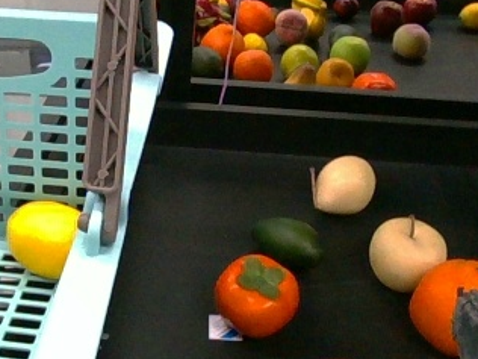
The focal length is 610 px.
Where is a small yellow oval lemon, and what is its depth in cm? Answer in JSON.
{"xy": [41, 227], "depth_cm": 44.3}
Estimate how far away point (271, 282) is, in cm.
61.4
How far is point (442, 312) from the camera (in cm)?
59.2
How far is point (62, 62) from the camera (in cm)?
43.5
